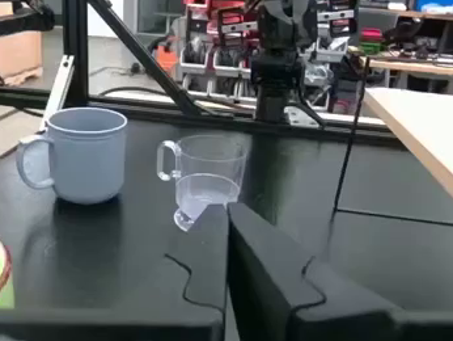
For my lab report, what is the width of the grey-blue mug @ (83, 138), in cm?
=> approx. 11.3 centimetres
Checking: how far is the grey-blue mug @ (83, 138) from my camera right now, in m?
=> approx. 0.433 metres
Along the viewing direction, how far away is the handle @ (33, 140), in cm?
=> approx. 45.7 centimetres
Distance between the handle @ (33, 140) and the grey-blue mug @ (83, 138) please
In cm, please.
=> approx. 6.4 centimetres
